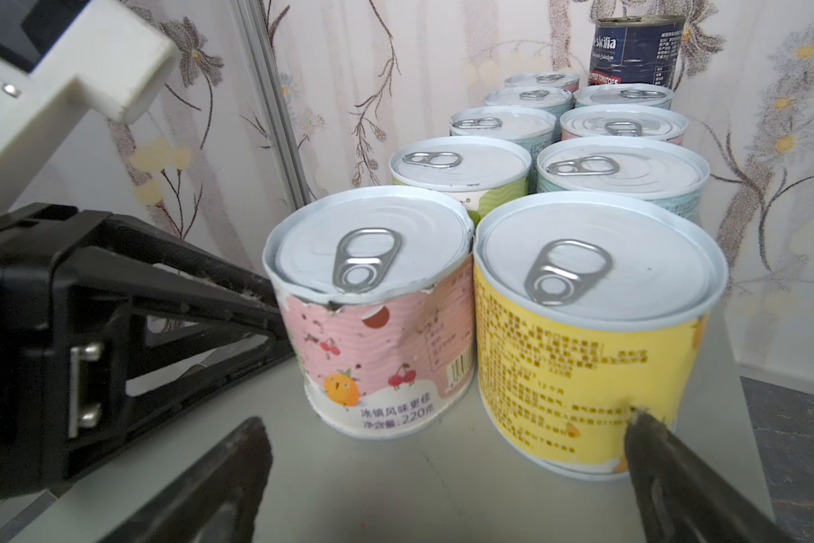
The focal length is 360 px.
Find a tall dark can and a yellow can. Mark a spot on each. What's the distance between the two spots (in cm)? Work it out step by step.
Tall dark can: at (634, 52), depth ≈ 30.6 cm
Yellow can: at (602, 278), depth ≈ 10.4 cm
Offset in the image plane ≈ 19.1 cm
Depth offset = 30.6 − 10.4 = 20.2 cm
Distance = √(offset in the image plane² + depth offset²) = √(19.1² + 20.2²) = 27.8 cm
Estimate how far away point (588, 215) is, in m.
0.138
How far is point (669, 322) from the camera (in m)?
0.089
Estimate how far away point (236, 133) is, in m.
0.686
